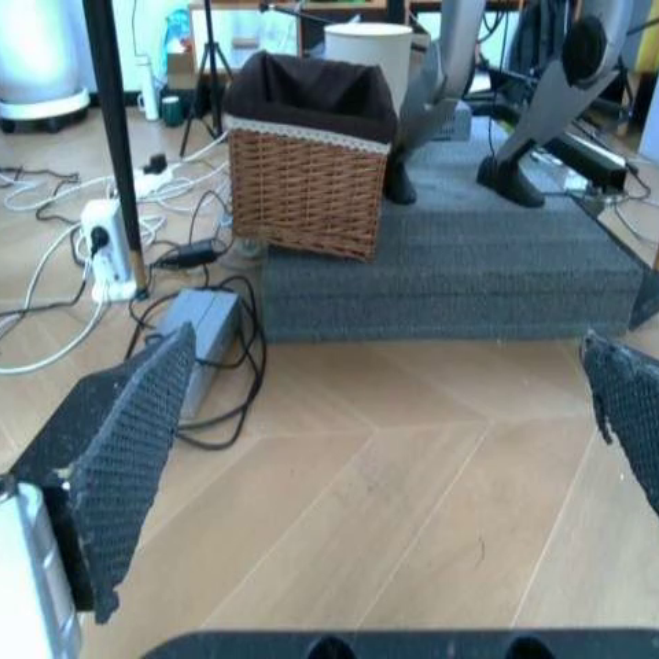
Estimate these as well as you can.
The distance of the cup at (170, 106) from the wicker basket at (308, 186) is about 1.52 m.
The estimated length of the wicker basket is 0.29 m.
The cup at (170, 106) is at a depth of 2.06 m.
